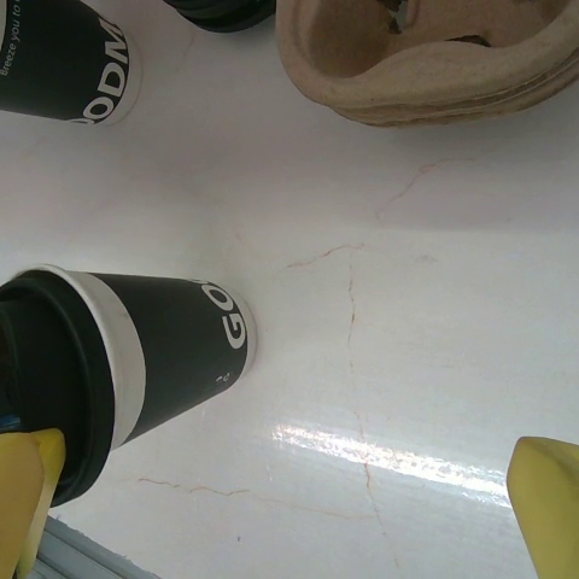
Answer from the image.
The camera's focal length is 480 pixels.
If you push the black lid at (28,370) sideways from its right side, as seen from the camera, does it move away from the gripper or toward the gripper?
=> away from the gripper
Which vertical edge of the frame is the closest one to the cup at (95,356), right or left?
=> left
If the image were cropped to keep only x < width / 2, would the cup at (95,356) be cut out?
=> no
